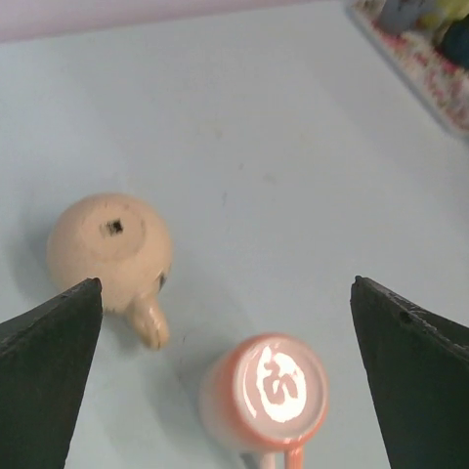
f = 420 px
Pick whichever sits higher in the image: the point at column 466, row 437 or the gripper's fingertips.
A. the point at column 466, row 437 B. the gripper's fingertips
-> B.
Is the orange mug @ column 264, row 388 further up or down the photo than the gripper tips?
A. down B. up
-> A.
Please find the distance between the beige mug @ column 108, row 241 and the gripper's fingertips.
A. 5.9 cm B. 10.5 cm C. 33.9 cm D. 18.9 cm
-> D.
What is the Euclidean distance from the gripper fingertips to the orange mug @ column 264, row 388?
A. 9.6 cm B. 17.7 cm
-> B.
